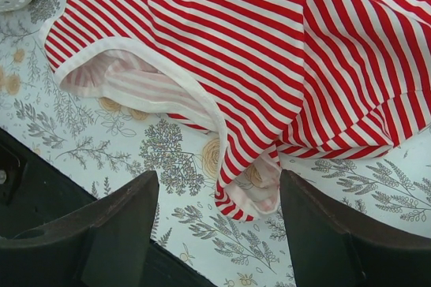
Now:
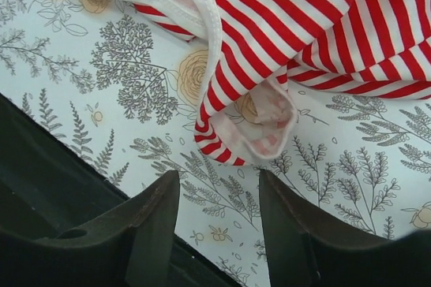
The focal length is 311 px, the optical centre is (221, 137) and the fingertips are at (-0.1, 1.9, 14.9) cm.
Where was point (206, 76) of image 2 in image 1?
[220, 158]
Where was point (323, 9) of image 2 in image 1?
[284, 111]
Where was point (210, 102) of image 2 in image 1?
[222, 178]
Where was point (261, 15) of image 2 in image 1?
[249, 116]
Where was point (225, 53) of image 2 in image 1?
[230, 141]
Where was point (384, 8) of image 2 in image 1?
[328, 102]
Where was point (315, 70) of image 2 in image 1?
[294, 146]
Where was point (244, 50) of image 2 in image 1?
[241, 139]
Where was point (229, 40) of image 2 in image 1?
[231, 133]
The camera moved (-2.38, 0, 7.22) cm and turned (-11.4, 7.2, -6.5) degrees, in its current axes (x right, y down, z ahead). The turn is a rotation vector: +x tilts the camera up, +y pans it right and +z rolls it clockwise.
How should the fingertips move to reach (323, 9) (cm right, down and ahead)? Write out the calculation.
In image 1: (284, 111)
Lens distortion: small
Without the rotation = (284, 111) rotated by (11.4, -7.2, 6.5) degrees = (252, 53)
Disparity in x = 252 - 323 = -71 px
Pixels from centre = 252 - 221 = 31 px
Depth = (focal length × move right - pixels from centre × move ahead) / disparity = (311 × (-2.38) - 31 × 7.22) / (-71) = (-740.18 - 223.82) / (-71) = -964 / (-71) = 13.6 cm
Right of the camera = (x - centre x) × depth / focal length = (323 - 221) × 13.6 / 311 = 4.5 cm
Down from the camera = (y - centre y) × depth / focal length = (9 - 137) × 13.6 / 311 = -5.6 cm
From the fingertips = (right, down, depth) - fingertips = (4.5, -5.6, 13.6) - (-0.1, 1.9, 14.9) = (4.6, -7.5, -1.3) cm
Is that point where the fingertips would close? no
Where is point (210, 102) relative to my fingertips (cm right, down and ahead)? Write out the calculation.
In image 1: (222, 178)
Lens distortion: small
Without the rotation = (222, 178) rotated by (11.4, -7.2, 6.5) degrees = (182, 114)
Disparity in x = 182 - 210 = -28 px
Pixels from centre = 182 - 221 = -39 px
Depth = (focal length × move right - pixels from centre × move ahead) / disparity = (311 × (-2.38) - (-39) × 7.22) / (-28) = (-740.18 - (-281.58)) / (-28) = -458.6 / (-28) = 16.4 cm
Right of the camera = (x - centre x) × depth / focal length = (210 - 221) × 16.4 / 311 = -0.6 cm
Down from the camera = (y - centre y) × depth / focal length = (102 - 137) × 16.4 / 311 = -1.8 cm
From the fingertips = (right, down, depth) - fingertips = (-0.6, -1.8, 16.4) - (-0.1, 1.9, 14.9) = (-0.5, -3.7, 1.5) cm
Is that point where the fingertips would close? no
